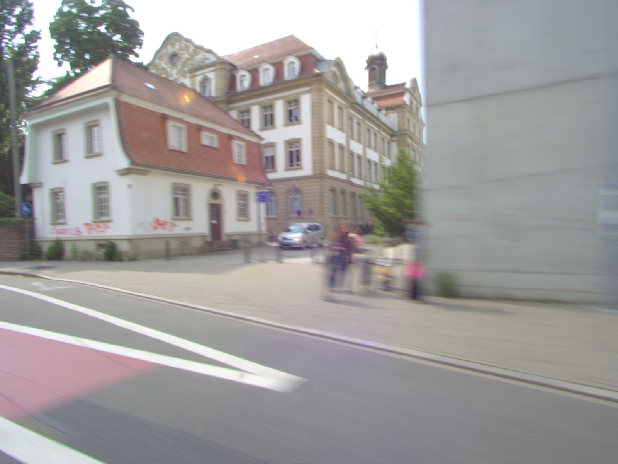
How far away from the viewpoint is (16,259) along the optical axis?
2155cm

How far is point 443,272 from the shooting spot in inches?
312

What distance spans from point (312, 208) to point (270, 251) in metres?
14.7

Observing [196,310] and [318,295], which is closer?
[196,310]

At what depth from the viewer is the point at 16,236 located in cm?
2157

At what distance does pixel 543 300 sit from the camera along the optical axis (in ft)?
23.2

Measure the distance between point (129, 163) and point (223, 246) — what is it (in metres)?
7.49

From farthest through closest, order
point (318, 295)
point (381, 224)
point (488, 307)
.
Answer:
point (381, 224) → point (318, 295) → point (488, 307)

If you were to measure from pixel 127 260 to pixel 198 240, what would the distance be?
489 cm

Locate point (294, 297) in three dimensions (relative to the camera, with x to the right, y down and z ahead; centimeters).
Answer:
(-32, 141, 849)

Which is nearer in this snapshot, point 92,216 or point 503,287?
point 503,287

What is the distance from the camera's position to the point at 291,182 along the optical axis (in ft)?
126

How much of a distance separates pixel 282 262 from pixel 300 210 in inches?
842

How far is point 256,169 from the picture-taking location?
27385 millimetres

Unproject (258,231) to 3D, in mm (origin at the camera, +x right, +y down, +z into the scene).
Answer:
(-3602, -55, 27118)

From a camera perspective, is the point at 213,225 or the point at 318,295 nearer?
the point at 318,295

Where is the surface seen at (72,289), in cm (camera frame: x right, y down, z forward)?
(-669, 156, 1053)

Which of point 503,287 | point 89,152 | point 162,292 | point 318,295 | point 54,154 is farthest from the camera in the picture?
point 54,154

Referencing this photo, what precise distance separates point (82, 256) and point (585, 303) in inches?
837

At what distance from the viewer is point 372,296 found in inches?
320

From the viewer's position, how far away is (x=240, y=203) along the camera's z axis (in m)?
28.5

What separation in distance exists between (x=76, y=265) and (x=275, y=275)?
1071cm

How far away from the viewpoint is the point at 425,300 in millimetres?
7473
